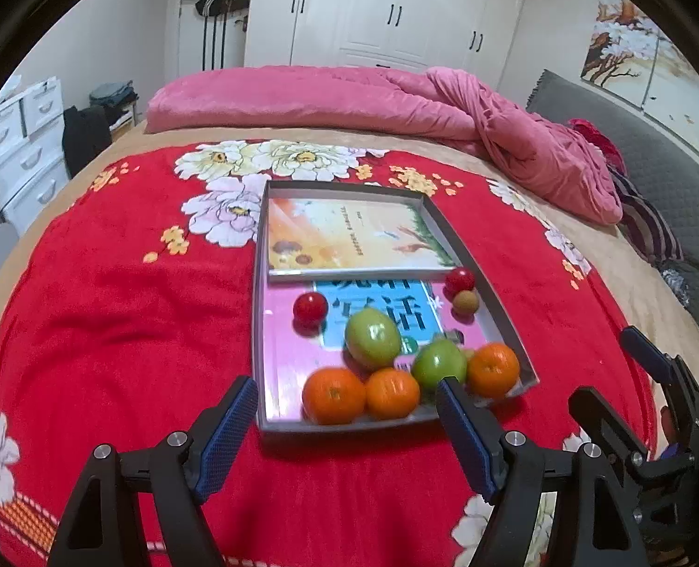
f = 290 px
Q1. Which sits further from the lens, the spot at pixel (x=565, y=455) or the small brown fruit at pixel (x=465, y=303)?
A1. Comparing how far the small brown fruit at pixel (x=465, y=303) and the spot at pixel (x=565, y=455) are from the camera, the farther is the small brown fruit at pixel (x=465, y=303).

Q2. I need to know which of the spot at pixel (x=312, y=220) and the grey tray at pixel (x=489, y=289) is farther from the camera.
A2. Ranking the spot at pixel (x=312, y=220) and the grey tray at pixel (x=489, y=289) by depth, the farther comes out as the spot at pixel (x=312, y=220).

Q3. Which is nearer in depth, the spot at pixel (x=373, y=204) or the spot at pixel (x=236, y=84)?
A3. For the spot at pixel (x=373, y=204) versus the spot at pixel (x=236, y=84), closer to the camera is the spot at pixel (x=373, y=204).

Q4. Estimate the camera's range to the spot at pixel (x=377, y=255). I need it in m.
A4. In camera coordinates, the spot at pixel (x=377, y=255) has a depth of 0.303 meters.

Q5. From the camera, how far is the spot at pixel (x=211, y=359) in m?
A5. The spot at pixel (x=211, y=359) lies at roughly 0.201 meters from the camera.

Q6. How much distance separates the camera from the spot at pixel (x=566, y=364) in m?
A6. The spot at pixel (x=566, y=364) appears at a camera distance of 0.250 meters.

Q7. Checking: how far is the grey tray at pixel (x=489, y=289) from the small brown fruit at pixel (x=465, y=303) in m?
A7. From the grey tray at pixel (x=489, y=289) to the small brown fruit at pixel (x=465, y=303) it is 0.035 meters.

